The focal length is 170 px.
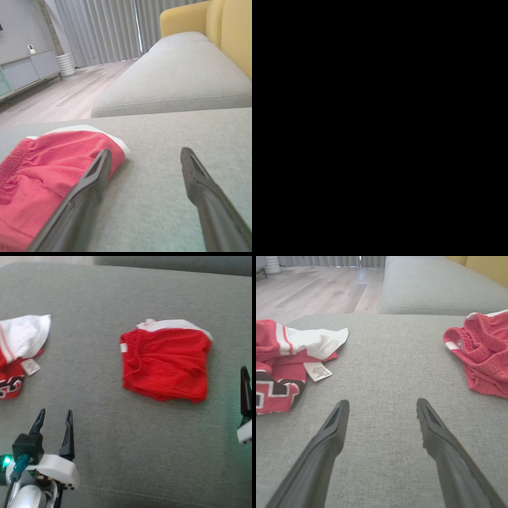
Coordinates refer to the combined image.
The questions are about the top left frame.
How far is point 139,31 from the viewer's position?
3.396m

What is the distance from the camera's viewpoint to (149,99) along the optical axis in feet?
1.797

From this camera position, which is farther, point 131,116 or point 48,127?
point 48,127

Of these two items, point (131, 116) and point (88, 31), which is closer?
point (131, 116)

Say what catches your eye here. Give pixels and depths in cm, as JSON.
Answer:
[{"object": "shorts", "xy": [34, 178], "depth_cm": 19.3}]

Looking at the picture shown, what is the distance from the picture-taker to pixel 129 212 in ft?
0.539

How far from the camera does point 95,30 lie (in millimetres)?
3651

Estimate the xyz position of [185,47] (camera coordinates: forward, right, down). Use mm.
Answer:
(1144, 393, -521)

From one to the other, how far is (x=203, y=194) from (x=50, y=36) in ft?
12.918

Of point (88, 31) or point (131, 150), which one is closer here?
point (131, 150)

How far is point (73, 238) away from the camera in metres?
0.059

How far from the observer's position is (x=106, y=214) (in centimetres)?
16.9

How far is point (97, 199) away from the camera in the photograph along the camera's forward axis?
0.271ft

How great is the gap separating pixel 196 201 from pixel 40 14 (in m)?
3.936

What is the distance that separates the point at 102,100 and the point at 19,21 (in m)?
3.058

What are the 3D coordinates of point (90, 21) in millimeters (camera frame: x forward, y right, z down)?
(3608, -691, -2036)

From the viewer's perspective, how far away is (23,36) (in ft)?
9.462

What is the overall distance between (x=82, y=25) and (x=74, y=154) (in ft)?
13.489
